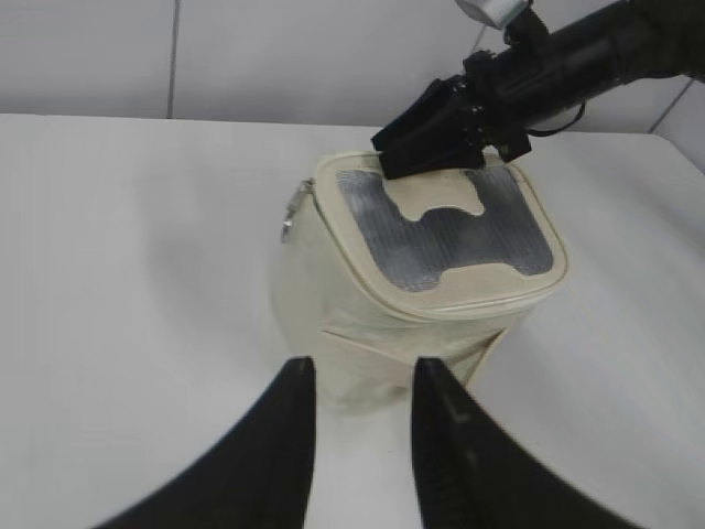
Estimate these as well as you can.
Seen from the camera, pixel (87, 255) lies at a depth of 0.447 m.
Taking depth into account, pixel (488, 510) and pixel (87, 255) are 0.448 m apart.
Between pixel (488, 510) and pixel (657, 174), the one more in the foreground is pixel (488, 510).
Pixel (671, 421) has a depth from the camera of 0.482 m.
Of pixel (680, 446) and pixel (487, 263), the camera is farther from pixel (680, 446).
